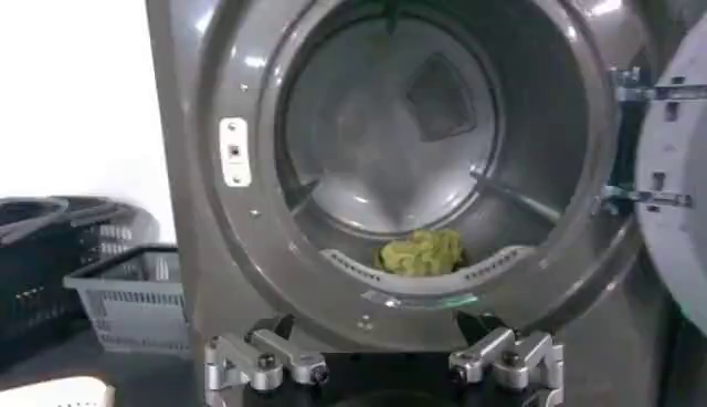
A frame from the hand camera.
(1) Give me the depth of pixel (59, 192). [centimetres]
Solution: 56.5
